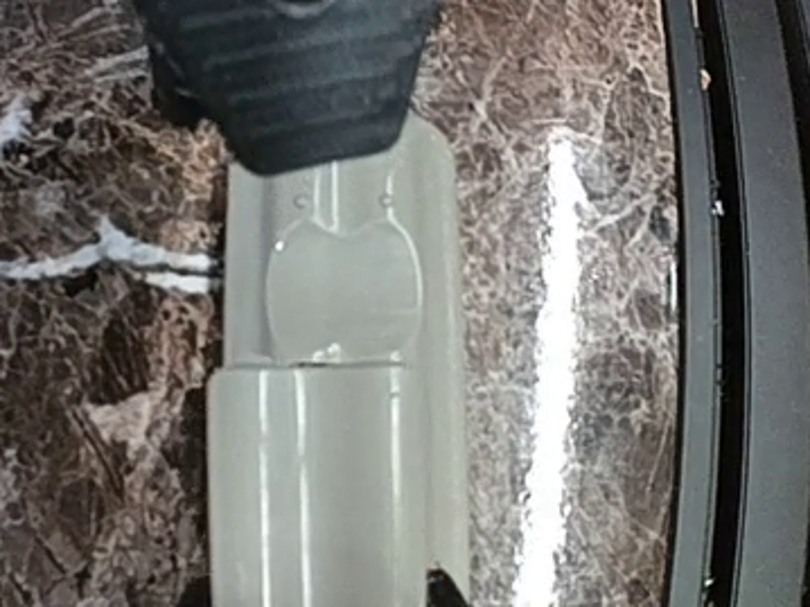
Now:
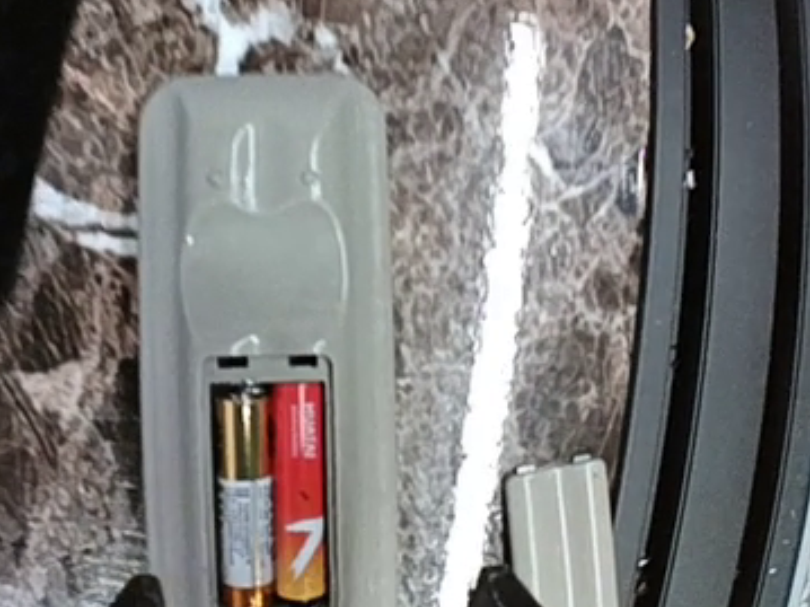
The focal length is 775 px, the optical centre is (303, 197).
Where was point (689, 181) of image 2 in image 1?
[717, 209]
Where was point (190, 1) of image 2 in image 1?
hidden
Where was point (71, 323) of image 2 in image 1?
[139, 357]
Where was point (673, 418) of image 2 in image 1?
[724, 430]
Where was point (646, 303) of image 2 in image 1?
[687, 322]
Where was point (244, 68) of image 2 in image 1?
hidden
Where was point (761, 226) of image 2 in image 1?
[790, 243]
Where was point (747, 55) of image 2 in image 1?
[760, 88]
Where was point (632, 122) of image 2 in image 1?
[659, 155]
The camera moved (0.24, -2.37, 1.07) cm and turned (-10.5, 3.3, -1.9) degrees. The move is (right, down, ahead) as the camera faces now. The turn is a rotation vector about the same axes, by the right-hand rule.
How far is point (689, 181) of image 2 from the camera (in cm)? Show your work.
In image 1: (717, 209)
Lens distortion: too large to triangulate
Estimated depth: about 17.0 cm
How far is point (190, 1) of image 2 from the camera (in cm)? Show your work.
In image 1: hidden, so can't triangulate
Estimated depth: about 16.9 cm
